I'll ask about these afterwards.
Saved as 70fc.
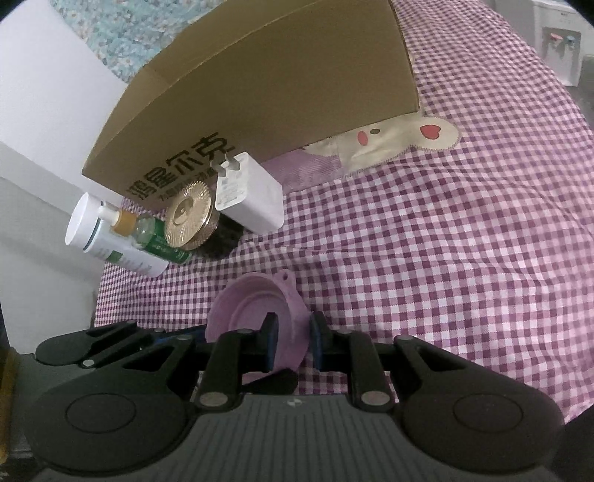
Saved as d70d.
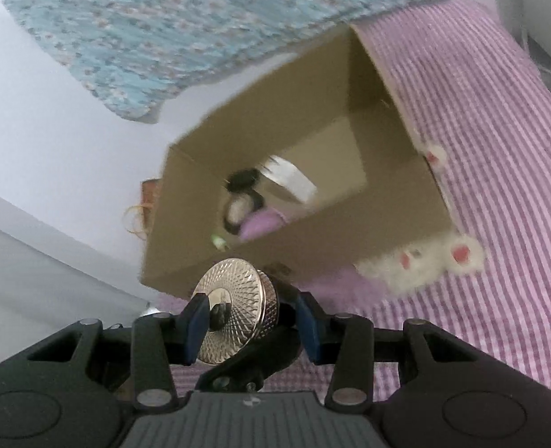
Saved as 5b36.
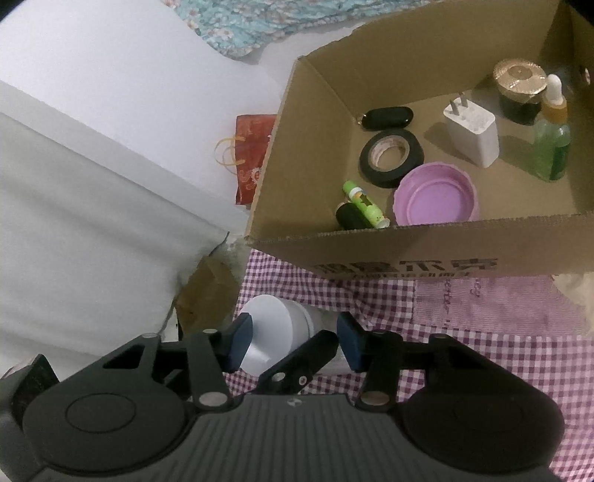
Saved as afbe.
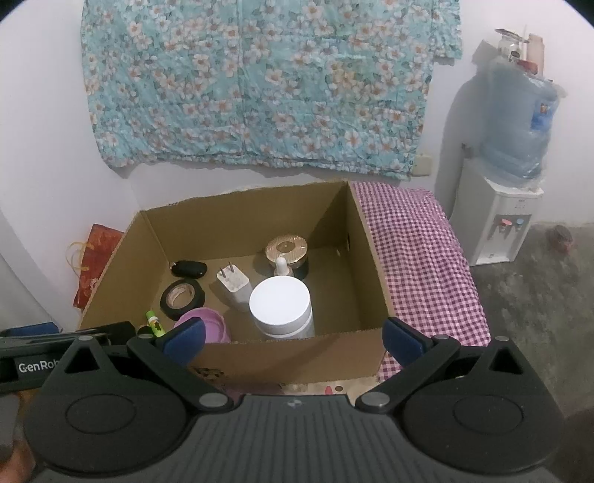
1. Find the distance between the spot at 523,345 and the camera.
about 66.6 centimetres
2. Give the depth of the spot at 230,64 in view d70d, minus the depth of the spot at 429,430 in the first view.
94.1 centimetres
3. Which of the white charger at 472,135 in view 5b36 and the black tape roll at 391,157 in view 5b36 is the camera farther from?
the black tape roll
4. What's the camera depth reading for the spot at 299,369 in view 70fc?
about 15.9 centimetres
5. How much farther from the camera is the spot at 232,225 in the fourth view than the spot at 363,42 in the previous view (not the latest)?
17.9 centimetres
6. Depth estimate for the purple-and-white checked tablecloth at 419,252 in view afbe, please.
about 38.8 centimetres
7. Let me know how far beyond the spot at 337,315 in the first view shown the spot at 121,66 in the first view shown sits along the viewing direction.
about 59.5 centimetres
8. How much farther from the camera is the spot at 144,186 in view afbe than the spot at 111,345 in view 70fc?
91.3 centimetres
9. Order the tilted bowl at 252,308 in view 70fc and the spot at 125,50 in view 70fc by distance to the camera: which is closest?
the tilted bowl at 252,308 in view 70fc
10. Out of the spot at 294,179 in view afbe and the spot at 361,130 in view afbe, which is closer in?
the spot at 361,130 in view afbe
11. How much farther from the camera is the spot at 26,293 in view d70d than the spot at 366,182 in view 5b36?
68.1 centimetres
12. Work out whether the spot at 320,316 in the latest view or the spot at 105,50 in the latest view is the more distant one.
the spot at 105,50 in the latest view
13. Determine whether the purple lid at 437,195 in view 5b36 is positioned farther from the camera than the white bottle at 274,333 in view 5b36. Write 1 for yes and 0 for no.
1
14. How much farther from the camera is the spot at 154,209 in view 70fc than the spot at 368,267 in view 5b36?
9.7 centimetres
